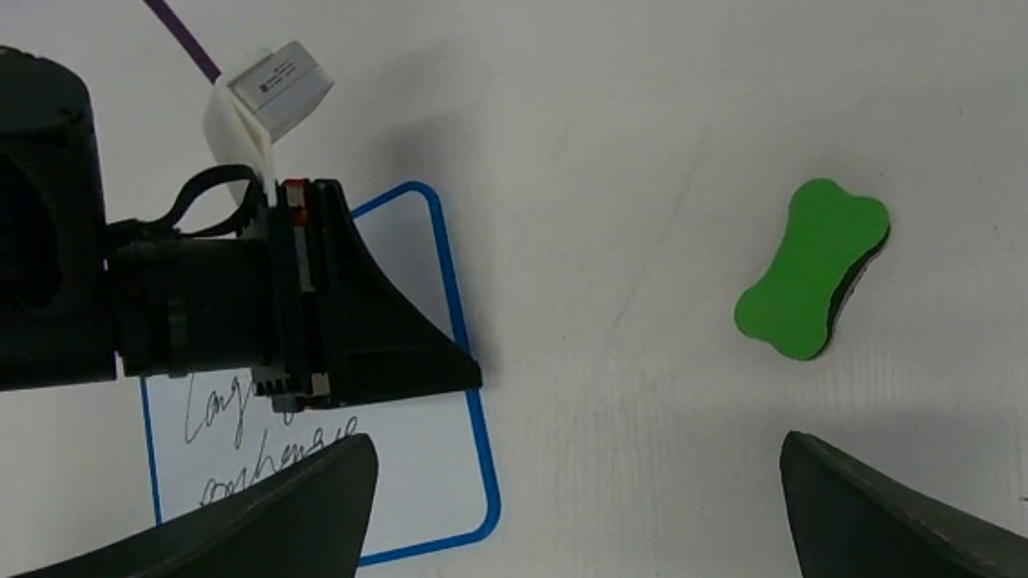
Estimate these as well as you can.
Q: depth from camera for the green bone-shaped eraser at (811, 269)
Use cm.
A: 28.8 centimeters
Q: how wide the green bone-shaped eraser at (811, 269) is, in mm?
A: 34 millimeters
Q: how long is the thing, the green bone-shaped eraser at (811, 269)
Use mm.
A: 68 millimeters
